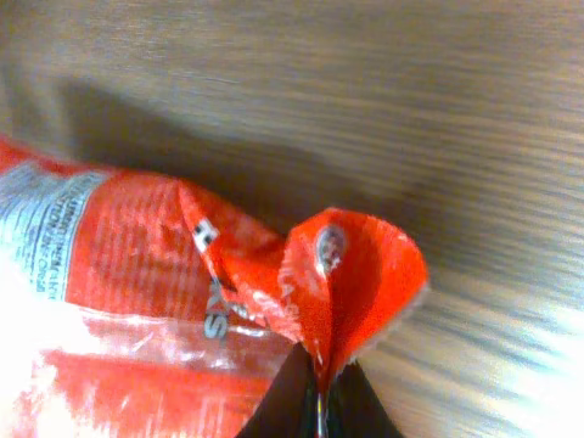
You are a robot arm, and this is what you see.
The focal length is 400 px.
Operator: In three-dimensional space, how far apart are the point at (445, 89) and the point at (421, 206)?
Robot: 1.0 inches
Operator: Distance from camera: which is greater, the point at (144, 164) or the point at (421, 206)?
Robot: the point at (144, 164)
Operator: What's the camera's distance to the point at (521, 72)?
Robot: 2.9 inches
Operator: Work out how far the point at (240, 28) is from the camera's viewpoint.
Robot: 3.9 inches
